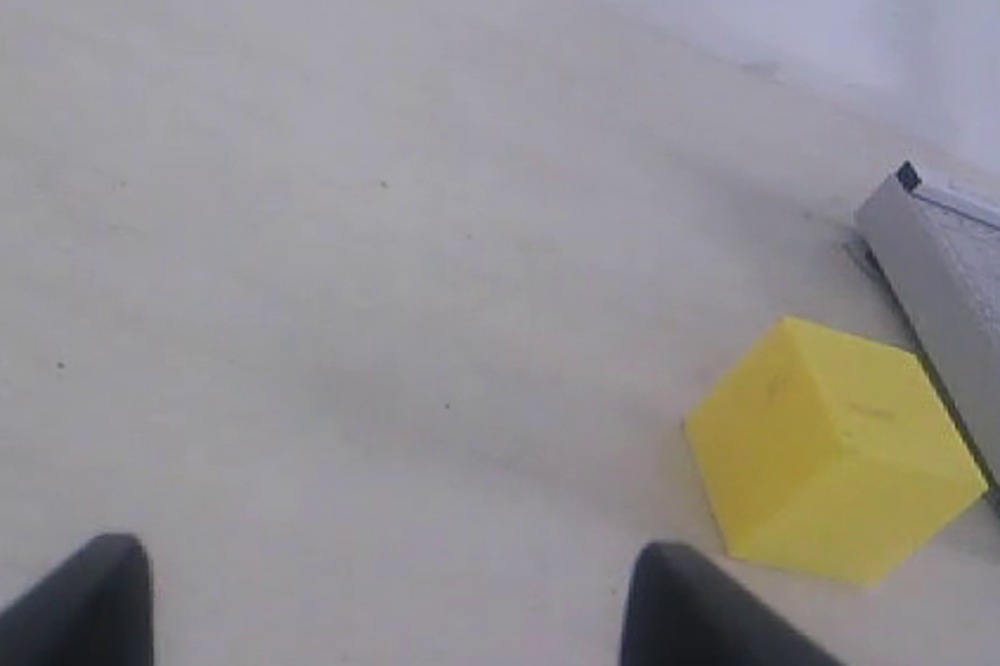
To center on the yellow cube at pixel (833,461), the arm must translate right.
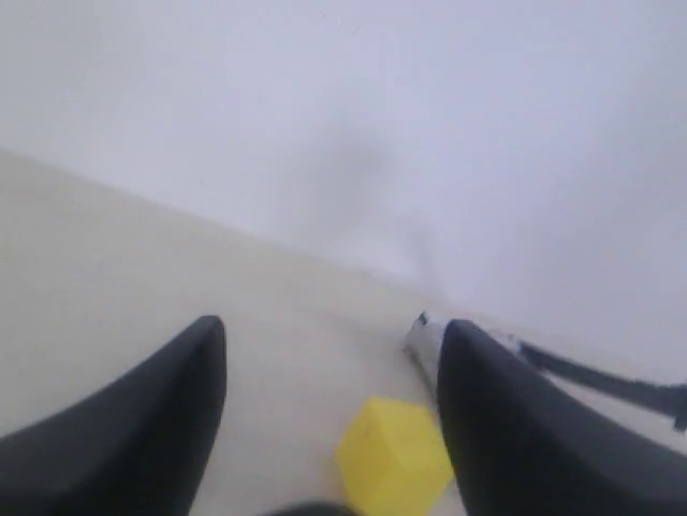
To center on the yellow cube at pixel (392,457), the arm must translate right.
